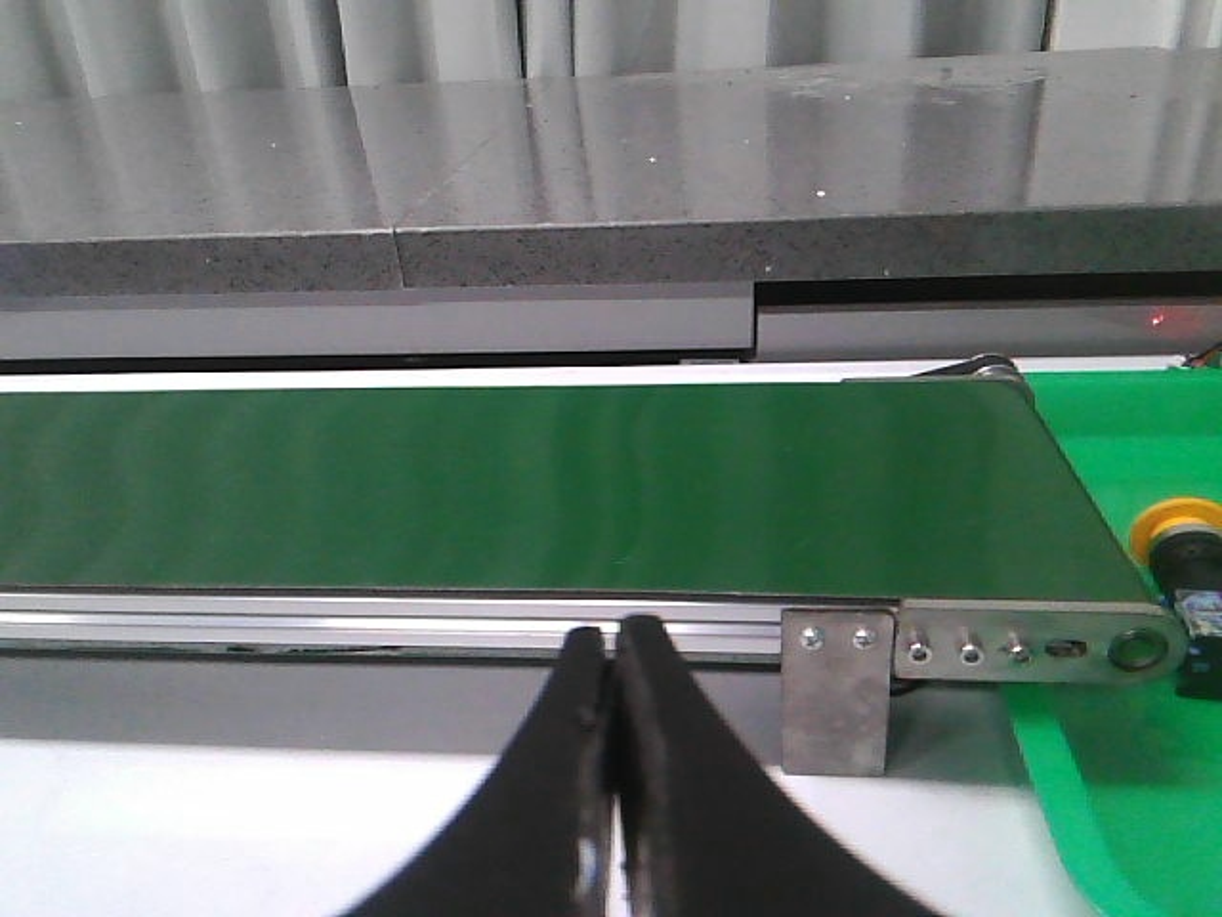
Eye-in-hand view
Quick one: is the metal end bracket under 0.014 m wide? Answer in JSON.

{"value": false}

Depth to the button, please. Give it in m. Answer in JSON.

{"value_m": 0.34}

